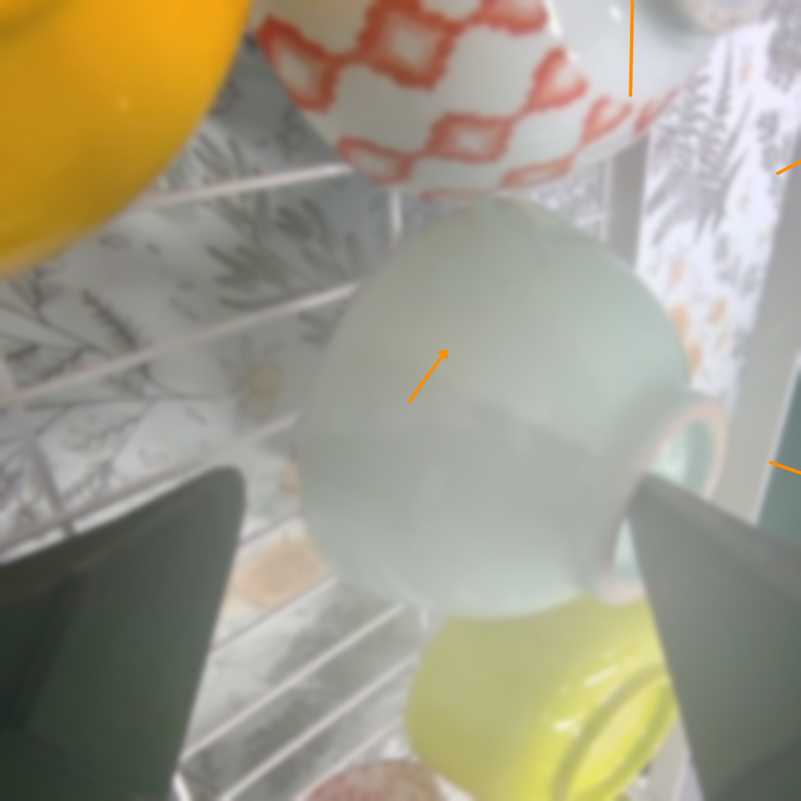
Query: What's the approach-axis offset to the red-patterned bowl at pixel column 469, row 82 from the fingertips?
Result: Roughly 2.5 cm.
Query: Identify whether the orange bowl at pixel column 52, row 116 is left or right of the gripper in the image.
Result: Left.
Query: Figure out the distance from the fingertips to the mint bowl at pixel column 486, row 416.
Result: Roughly 2.6 cm.
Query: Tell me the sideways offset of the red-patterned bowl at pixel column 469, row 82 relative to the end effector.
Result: Right: 0.6 cm.
